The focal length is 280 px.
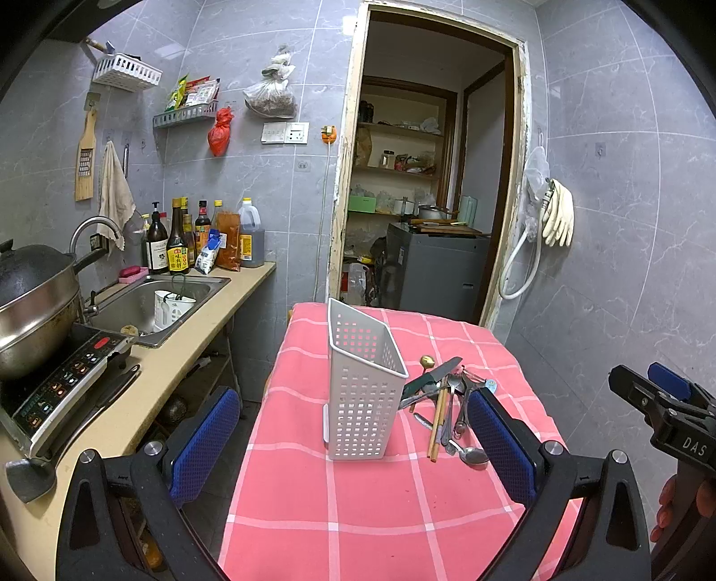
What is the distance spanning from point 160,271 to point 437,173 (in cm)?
207.2

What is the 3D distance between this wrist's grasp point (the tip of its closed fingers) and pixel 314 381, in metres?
0.31

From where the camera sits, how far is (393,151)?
6.515ft

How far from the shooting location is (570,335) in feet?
2.38

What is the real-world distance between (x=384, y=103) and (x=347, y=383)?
7.709 ft

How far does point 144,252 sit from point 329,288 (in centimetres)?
74.1

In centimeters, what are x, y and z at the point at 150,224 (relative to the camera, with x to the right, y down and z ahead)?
(-74.0, -31.9, 76.4)

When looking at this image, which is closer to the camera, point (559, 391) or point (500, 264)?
point (559, 391)

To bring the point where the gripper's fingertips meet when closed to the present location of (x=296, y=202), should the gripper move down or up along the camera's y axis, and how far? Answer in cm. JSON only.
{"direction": "up", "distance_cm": 42.7}

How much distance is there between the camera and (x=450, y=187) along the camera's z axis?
1931mm

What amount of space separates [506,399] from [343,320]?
32.2 cm

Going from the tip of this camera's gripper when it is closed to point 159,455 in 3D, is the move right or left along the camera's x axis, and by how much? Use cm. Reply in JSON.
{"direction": "left", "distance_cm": 5.9}

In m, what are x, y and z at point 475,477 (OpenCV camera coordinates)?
(0.154, 0.209, 0.278)

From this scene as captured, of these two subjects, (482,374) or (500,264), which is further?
(500,264)

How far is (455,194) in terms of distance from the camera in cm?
190.0

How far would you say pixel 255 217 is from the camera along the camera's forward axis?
2.858 ft

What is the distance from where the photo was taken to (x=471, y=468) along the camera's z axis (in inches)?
11.53

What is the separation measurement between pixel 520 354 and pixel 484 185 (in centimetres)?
107.4

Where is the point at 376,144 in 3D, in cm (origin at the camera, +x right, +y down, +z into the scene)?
(18.6, -137.7, 196.0)

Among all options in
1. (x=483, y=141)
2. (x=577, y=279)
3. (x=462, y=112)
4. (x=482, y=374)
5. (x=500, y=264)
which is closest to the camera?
(x=482, y=374)

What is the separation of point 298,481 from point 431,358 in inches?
12.97

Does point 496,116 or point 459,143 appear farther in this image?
point 459,143

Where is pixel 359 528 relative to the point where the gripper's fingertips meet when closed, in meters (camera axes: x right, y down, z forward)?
(0.006, 0.185, 0.085)

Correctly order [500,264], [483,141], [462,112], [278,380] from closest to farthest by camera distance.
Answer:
[278,380] → [500,264] → [483,141] → [462,112]

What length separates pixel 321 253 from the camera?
100.6 centimetres

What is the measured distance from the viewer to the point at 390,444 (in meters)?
0.33

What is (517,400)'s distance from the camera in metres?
0.41
